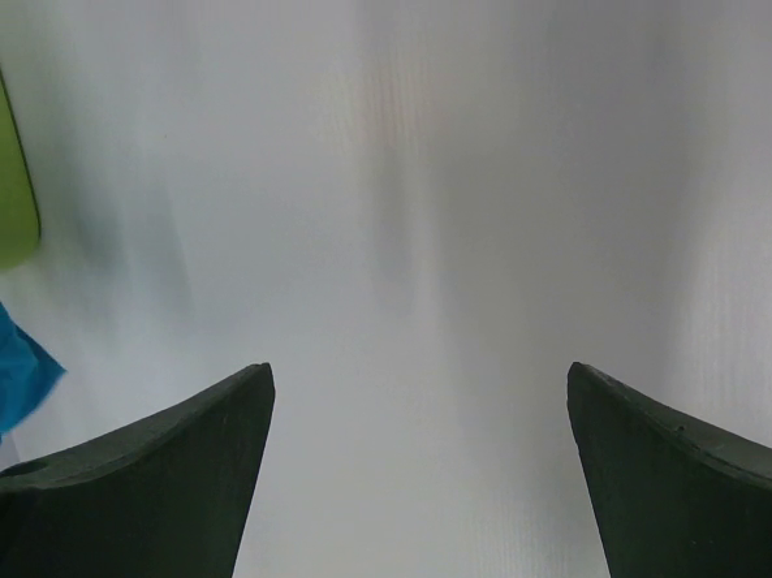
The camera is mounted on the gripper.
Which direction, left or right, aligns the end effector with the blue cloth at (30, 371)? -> Left.
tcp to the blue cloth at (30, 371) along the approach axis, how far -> 5.4cm.
